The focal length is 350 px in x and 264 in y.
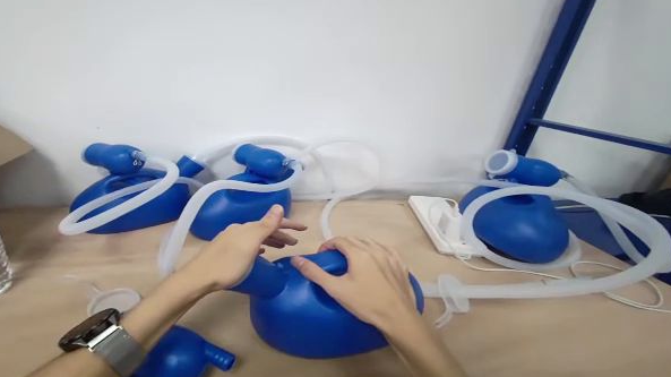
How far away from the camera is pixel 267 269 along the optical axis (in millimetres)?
393

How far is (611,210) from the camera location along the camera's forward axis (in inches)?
22.48

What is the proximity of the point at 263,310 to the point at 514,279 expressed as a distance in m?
0.408

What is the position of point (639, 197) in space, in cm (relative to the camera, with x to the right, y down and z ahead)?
(71.2, 1.9, 102.5)

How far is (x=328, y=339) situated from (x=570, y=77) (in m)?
0.953

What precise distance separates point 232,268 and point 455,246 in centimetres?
43.6

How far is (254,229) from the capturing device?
0.335m

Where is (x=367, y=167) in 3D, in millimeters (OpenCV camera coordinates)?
(62, -66, 812)

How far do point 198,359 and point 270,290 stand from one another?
106 mm

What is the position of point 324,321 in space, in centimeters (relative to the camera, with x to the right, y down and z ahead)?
(-1.7, 18.2, 39.4)

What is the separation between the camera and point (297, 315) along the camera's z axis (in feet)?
1.288

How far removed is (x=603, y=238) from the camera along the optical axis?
80.1cm

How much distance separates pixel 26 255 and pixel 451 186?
35.12 inches

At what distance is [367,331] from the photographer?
39.8 centimetres

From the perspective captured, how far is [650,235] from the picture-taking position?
538mm

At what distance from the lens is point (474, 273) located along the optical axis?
62.6 centimetres

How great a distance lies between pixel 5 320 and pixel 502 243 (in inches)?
28.16

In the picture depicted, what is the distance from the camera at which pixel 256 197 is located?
0.611 meters
